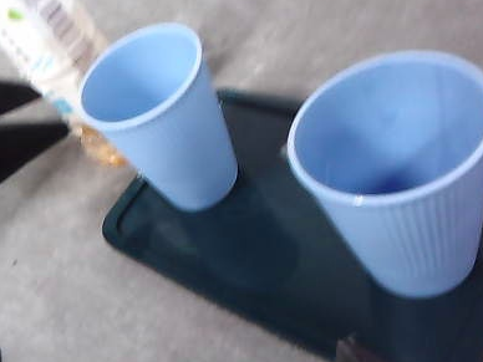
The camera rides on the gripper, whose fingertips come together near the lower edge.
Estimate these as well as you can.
- Does the end effector need a leftward or rightward shift to align with the oolong bottle @ 39,10?
= left
- Guess how far the oolong bottle @ 39,10 is from the lens. In cm, please. Just the number.
= 36.8
